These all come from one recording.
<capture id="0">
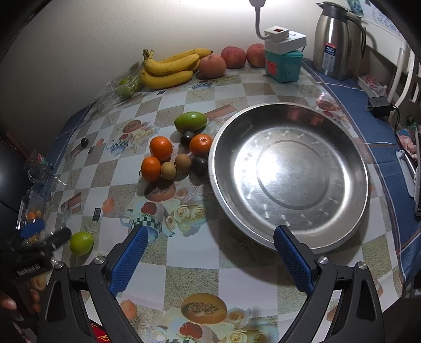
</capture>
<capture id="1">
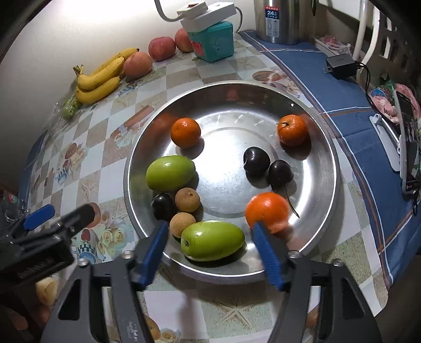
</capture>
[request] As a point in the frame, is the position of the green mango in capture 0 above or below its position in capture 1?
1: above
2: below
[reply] 1
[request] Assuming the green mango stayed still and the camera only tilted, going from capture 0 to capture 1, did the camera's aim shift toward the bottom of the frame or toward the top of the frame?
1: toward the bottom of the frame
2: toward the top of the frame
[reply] 2
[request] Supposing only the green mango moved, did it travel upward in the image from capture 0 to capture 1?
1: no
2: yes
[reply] 1
